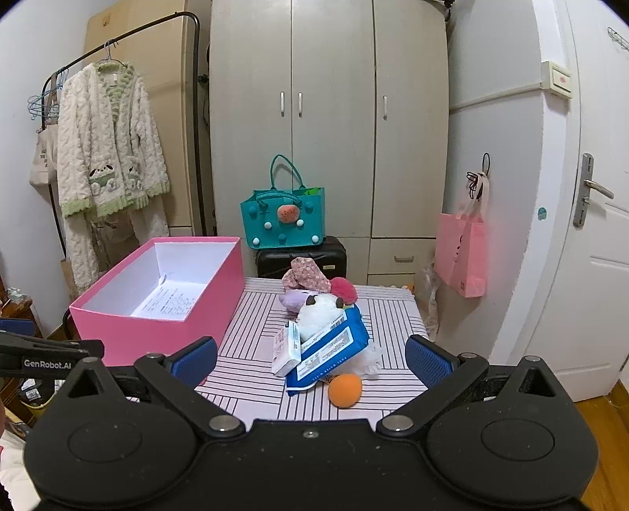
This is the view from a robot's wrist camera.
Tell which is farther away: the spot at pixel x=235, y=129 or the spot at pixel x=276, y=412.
The spot at pixel x=235, y=129
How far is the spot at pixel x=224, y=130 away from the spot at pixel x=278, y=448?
1.234 m
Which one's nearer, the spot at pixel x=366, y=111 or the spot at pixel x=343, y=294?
The spot at pixel x=343, y=294
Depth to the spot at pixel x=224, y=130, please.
1.066 m
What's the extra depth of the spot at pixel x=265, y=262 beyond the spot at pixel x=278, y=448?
1.034 m
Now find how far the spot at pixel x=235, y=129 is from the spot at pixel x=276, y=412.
1.091 m
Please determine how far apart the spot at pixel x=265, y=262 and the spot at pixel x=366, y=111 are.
0.736 m
